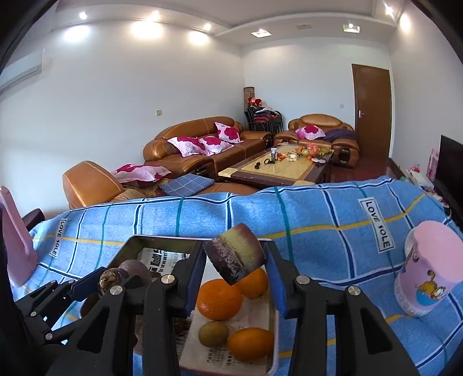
**Jaw opening for the cut purple-and-green chunk?
[A] 3cm
[B] 5cm**
[A]

**How far off is the cut purple-and-green chunk near (x=234, y=254) from the oranges near (x=219, y=299)?
[A] 5cm
[B] 17cm
[C] 11cm
[D] 7cm**
[D]

**the oranges vs the cut purple-and-green chunk, which is further away
[A] the cut purple-and-green chunk
[B] the oranges**
[B]

